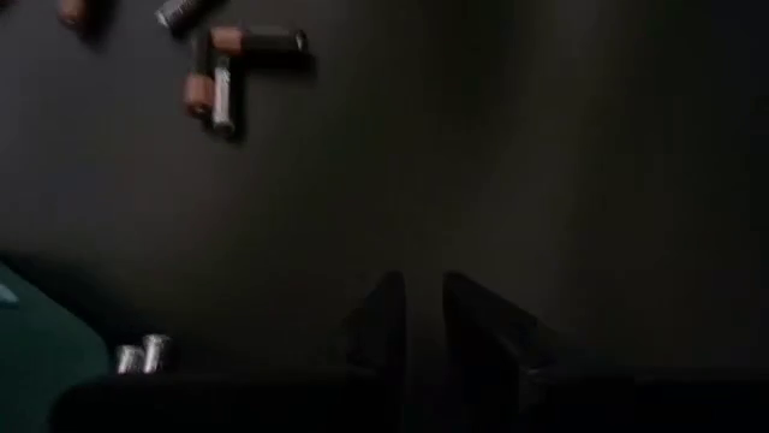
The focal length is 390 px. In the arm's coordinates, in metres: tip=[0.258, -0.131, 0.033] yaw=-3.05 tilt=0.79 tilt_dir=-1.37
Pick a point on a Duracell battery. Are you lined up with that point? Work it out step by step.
Duracell battery: pixel (198, 85)
Going straight down, the gripper lands at: (426, 313)
Offset right in the image: about -0.106 m
Offset up in the image: about 0.110 m
Image right, in the arm's axes = (cos(yaw), sin(yaw)) = (cos(-3.05), sin(-3.05)) = (-0.996, -0.091)
Image up, in the arm's axes = (-sin(yaw), cos(yaw)) = (0.091, -0.996)
Move = offset right * image right + offset up * image up = -0.106 * (-0.996, -0.091) + 0.110 * (0.091, -0.996) = (0.116, -0.100) m
Target = tip + move = (0.258, -0.131) + (0.116, -0.100) = (0.374, -0.231) m
Distance to move = sqrt(0.116^2 + (-0.100)^2) = 0.153 m
Lined up (within 0.02 m)? 0.153 >= 0.02, so no
